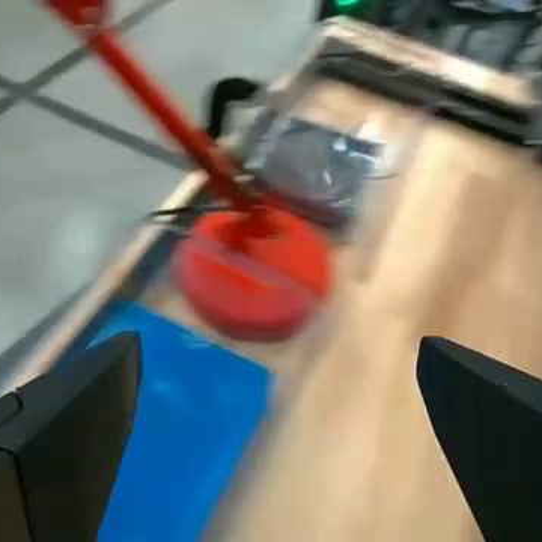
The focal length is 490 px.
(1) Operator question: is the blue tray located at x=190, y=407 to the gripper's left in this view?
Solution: Yes.
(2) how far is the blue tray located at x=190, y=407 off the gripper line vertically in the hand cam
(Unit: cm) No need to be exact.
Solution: Down 17 centimeters.
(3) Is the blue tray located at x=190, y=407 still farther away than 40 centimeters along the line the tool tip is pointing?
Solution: No.
